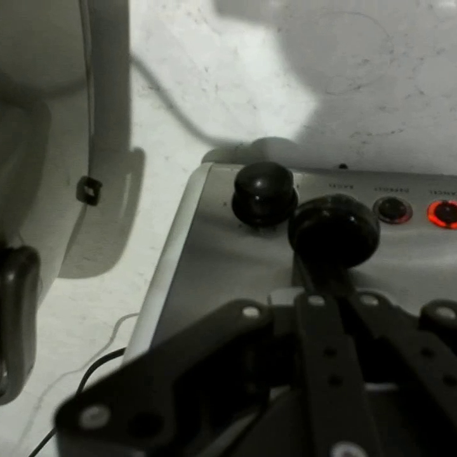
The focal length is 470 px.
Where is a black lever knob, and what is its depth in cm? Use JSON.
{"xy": [335, 231], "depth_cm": 16.4}
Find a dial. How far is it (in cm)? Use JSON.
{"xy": [265, 191], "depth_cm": 19.8}
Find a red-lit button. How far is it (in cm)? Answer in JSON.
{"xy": [447, 214], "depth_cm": 19.5}
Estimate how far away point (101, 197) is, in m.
0.318
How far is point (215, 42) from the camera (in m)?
0.211
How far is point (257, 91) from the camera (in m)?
0.227
